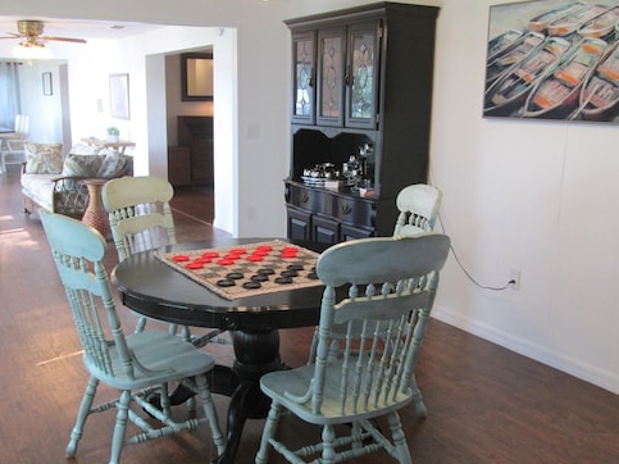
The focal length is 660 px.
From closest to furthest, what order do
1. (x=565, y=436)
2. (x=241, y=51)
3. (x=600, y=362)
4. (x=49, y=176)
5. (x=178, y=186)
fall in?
(x=565, y=436), (x=600, y=362), (x=241, y=51), (x=49, y=176), (x=178, y=186)

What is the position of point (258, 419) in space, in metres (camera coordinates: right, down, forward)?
(-0.22, 0.81, 2.80)

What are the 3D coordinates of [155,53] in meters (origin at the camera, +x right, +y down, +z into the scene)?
(-1.96, -2.27, 8.41)

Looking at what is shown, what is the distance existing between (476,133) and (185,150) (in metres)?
6.37

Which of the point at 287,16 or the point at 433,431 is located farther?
the point at 287,16

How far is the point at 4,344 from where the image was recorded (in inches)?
145

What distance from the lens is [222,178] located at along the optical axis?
22.3ft

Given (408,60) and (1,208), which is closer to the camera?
(408,60)

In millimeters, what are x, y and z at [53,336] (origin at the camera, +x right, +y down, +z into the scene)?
(-1496, 609, 3795)

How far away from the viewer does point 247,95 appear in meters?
5.61

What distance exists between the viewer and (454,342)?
3.89 m

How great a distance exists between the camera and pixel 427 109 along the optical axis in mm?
4242

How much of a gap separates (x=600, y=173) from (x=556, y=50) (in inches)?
26.1

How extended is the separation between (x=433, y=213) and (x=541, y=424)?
1.05m

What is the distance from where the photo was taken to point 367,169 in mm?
4620

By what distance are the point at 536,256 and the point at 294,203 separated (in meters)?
1.85

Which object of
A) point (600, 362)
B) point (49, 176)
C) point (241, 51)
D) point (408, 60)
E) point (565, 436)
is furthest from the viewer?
point (49, 176)

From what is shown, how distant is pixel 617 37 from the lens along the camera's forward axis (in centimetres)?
308

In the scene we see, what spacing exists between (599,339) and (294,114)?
256 centimetres

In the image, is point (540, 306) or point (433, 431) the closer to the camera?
point (433, 431)

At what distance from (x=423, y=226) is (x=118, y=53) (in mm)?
7939

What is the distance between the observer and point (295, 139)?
4.86 meters

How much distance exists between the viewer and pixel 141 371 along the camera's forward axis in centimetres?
231
